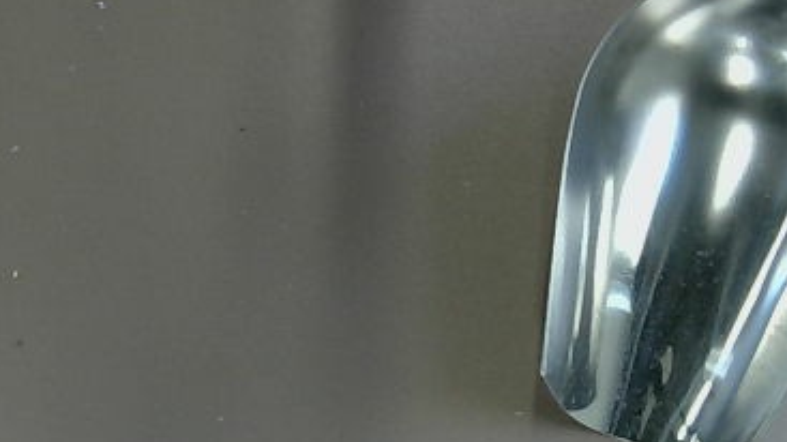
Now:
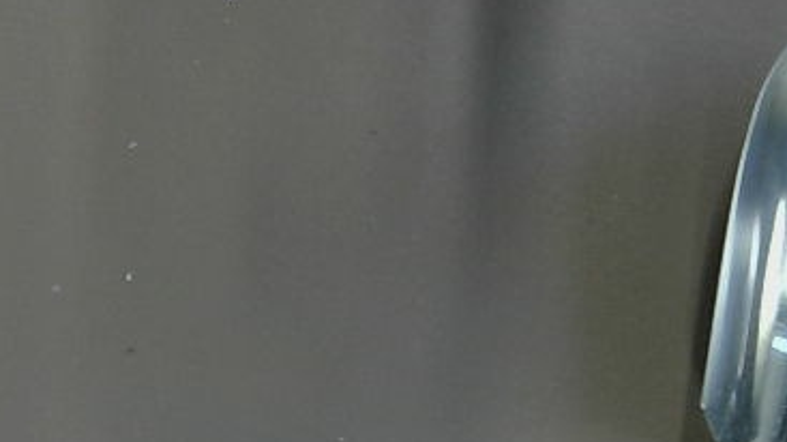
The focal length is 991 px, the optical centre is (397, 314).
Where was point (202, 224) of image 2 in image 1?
[82, 219]
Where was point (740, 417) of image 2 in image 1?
[579, 381]
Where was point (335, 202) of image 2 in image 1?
[207, 195]
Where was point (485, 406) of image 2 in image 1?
[353, 381]
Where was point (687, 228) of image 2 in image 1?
[534, 209]
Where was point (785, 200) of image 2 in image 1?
[613, 176]
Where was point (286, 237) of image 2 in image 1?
[162, 228]
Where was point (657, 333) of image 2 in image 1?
[509, 307]
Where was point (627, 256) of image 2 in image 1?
[479, 237]
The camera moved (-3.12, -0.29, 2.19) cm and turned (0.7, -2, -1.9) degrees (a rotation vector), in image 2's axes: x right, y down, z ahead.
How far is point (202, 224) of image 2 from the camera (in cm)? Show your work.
Match in image 1: (82, 219)
Lens distortion: small
Without the rotation = (82, 219) rotated by (-0.7, 2, 1.9) degrees = (123, 222)
Shift in x = 123 − 202 = -79 px
Pixels from centre = 123 − 397 = -274 px
Depth = (focal length × move right − pixels from centre × move ahead) / shift = (991 × (-3.12) − (-274) × 2.19) / (-79) = (-3091.92 − (-600.06)) / (-79) = -2491.86 / (-79) = 31.5 cm
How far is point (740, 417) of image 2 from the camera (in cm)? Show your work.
Match in image 1: (579, 381)
Lens distortion: small
Without the rotation = (579, 381) rotated by (-0.7, 2, 1.9) degrees = (613, 400)
Shift in x = 613 − 740 = -127 px
Pixels from centre = 613 − 397 = 216 px
Depth = (focal length × move right − pixels from centre × move ahead) / shift = (991 × (-3.12) − 216 × 2.19) / (-127) = (-3091.92 − 473.04) / (-127) = -3564.96 / (-127) = 28.1 cm
